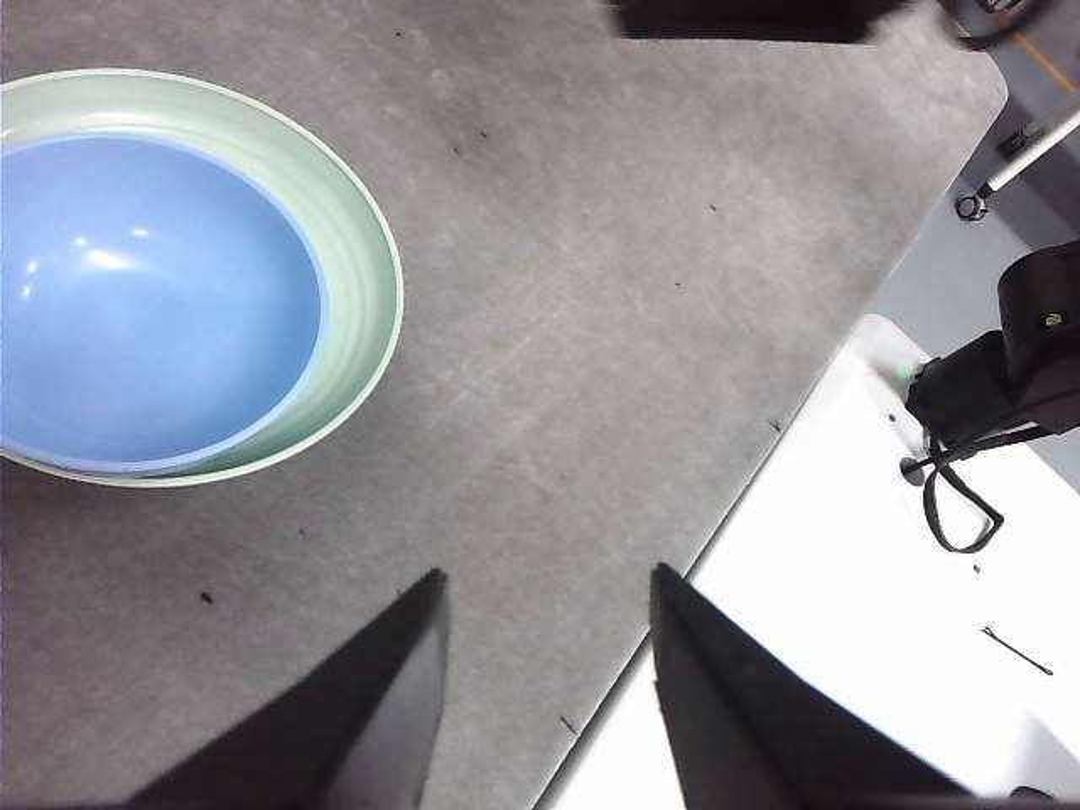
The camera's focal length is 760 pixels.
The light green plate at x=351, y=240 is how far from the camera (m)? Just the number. 0.339
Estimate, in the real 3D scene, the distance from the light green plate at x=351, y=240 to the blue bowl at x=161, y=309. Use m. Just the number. 0.082
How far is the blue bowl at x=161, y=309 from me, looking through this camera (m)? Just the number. 0.312
